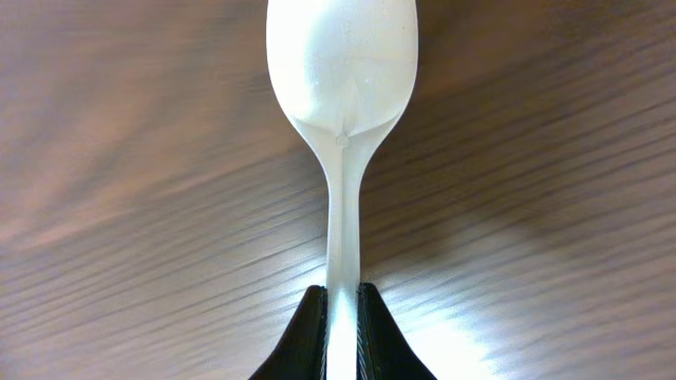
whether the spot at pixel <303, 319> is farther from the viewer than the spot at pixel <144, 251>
no

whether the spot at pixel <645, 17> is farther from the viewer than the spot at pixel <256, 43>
no

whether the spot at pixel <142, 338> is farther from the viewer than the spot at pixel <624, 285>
yes

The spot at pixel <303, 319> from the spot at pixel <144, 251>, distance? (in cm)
9.3 cm

